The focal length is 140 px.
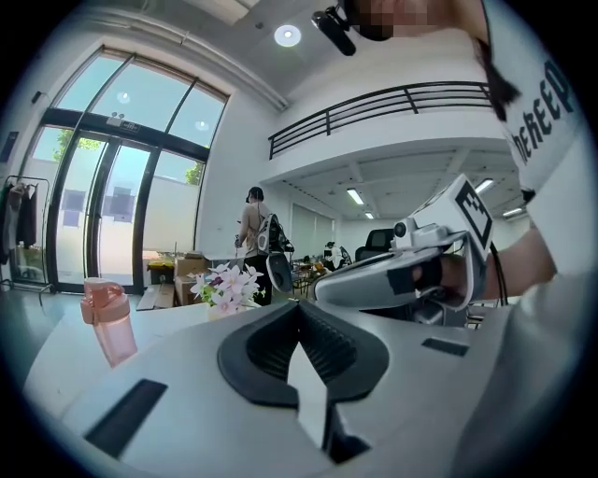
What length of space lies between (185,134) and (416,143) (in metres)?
3.561

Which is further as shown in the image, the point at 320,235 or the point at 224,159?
the point at 320,235

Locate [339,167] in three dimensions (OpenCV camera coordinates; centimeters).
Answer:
(81.1, -127.7, 249.1)

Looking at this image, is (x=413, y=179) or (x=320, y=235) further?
(x=320, y=235)

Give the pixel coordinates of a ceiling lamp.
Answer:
(288, 36)

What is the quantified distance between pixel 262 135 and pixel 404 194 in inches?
155.31

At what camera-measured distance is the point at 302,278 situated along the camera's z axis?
329.0 cm

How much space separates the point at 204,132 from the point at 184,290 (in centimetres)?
277.3

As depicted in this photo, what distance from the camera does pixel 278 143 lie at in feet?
9.424

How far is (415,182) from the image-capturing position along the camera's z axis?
8.415 ft

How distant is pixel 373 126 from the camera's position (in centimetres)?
149.4

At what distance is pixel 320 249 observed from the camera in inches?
199.90

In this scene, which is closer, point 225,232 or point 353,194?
point 225,232

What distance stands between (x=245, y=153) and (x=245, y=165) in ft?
0.887

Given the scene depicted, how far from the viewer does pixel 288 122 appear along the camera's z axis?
2.858m

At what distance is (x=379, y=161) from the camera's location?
2100 mm

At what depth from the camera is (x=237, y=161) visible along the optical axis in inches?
95.88

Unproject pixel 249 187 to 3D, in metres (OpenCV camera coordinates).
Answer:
(-0.948, -0.950, 2.687)
